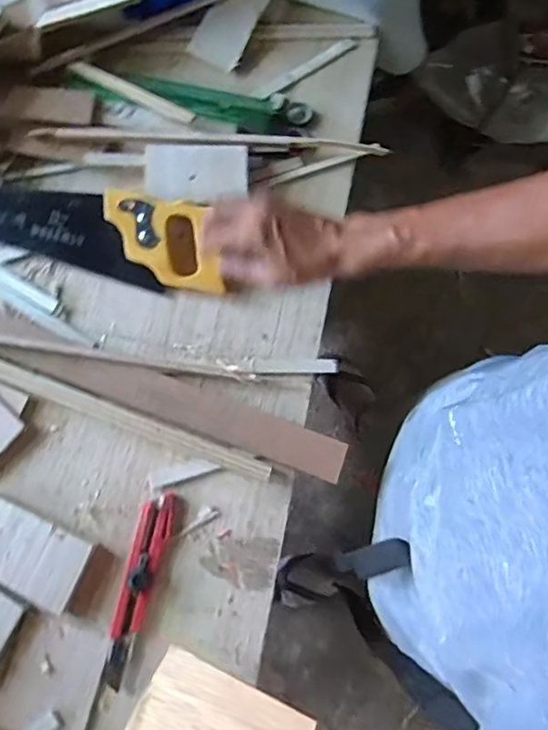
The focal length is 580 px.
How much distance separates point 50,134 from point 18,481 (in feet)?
1.26

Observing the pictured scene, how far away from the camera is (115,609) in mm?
603

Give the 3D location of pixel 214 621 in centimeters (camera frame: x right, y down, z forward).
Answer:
(-5.9, 24.2, 61.0)

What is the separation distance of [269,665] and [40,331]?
3.470 feet

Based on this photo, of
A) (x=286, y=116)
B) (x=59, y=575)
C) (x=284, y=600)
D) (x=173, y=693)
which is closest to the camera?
(x=173, y=693)

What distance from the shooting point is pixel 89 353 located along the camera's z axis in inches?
24.08

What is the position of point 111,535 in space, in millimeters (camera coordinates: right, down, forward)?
(-164, 166, 611)

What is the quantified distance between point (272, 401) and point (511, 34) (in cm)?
124.2

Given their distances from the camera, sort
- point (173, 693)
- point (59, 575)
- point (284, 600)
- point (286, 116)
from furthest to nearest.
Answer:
point (284, 600), point (286, 116), point (59, 575), point (173, 693)

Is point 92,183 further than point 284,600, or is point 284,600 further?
point 284,600

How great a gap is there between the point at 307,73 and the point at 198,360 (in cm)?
37.5

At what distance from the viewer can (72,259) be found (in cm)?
63.6

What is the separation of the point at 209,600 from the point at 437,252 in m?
0.40

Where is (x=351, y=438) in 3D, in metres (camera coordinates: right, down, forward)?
(0.180, 0.161, 1.412)

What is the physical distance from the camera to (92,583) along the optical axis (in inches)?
23.78

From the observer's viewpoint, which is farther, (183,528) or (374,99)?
(374,99)

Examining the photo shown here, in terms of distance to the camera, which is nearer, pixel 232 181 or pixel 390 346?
pixel 232 181

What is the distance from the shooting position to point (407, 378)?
1.48 metres

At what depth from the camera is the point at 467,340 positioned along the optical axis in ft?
4.71

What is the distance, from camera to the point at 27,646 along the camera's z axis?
1.943ft

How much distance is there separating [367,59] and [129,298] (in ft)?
1.38

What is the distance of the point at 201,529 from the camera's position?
0.61 meters

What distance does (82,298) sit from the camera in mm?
637
